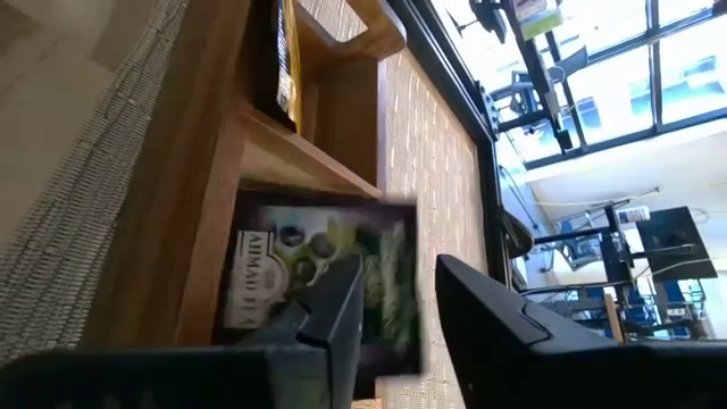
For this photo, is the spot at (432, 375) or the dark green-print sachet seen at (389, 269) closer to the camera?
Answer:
The closer one is the dark green-print sachet seen at (389, 269).
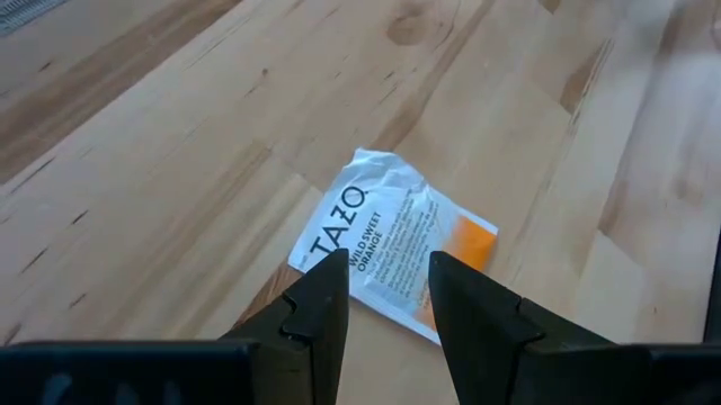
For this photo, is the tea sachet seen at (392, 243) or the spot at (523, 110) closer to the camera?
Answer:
The closer one is the tea sachet seen at (392, 243).
